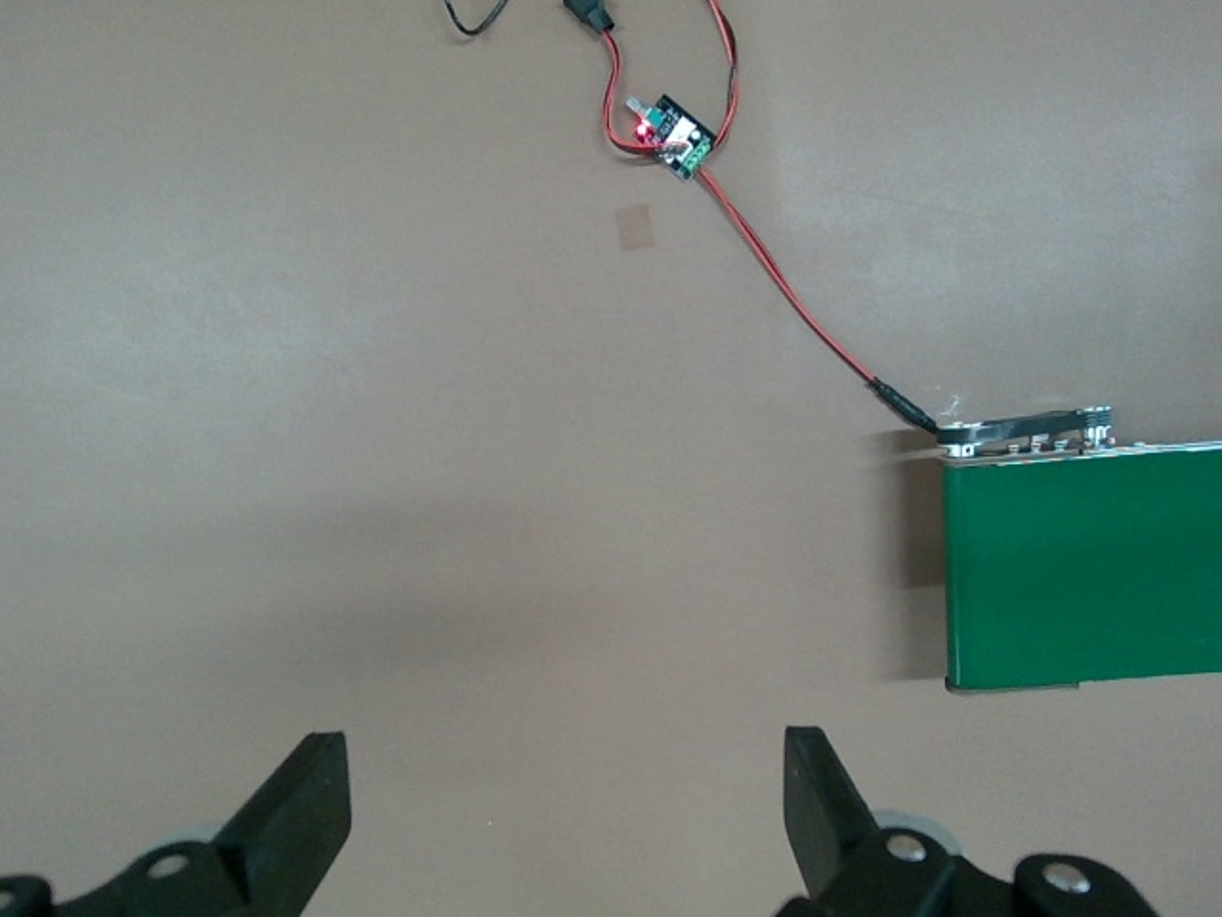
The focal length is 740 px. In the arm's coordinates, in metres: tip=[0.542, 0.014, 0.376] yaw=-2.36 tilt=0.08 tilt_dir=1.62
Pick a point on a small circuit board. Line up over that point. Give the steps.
Small circuit board: at (684, 142)
Going straight down, the gripper lands at: (631, 474)
Gap right in the picture ≈ 0.040 m
Gap up in the picture ≈ 0.229 m
Picture right, in the arm's axes = (cos(yaw), sin(yaw)) = (cos(-2.36), sin(-2.36)) = (-0.710, -0.704)
Picture up, in the arm's axes = (-sin(yaw), cos(yaw)) = (0.704, -0.710)
Move = gap right × picture right + gap up × picture up = 0.040 × (-0.710, -0.704) + 0.229 × (0.704, -0.710) = (0.133, -0.191) m
Goal = tip + move = (0.542, 0.014) + (0.133, -0.191) = (0.675, -0.177) m
Length of the move = √(0.133² + (-0.191)²) = 0.233 m
Lined up before the move (within 0.02 m)? 0.233 ≥ 0.02, so no
